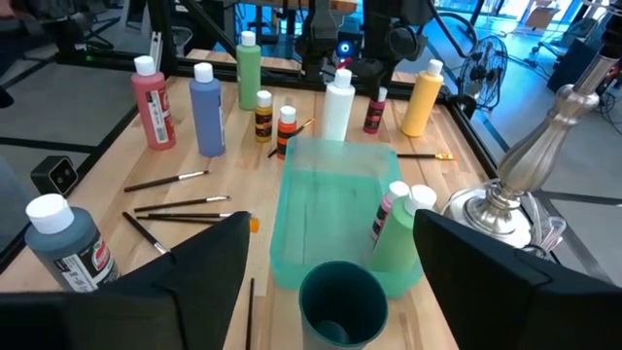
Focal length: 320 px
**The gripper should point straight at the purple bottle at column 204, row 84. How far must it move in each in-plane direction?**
It needs 17.6 centimetres left and 1.3 centimetres up.

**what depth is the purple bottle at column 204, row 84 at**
The purple bottle at column 204, row 84 sits about 49.2 centimetres away.

